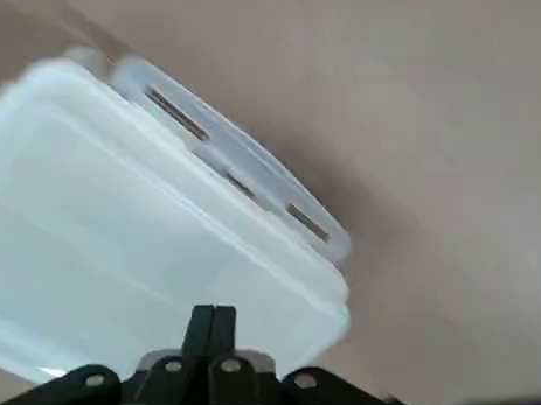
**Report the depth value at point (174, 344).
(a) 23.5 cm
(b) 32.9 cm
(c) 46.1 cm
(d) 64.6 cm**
(b)

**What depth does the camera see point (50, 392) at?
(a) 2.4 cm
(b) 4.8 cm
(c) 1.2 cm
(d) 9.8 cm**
(d)

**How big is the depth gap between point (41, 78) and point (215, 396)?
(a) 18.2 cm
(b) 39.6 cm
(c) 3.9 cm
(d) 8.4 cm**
(d)

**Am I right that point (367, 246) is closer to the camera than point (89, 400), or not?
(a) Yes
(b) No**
(b)

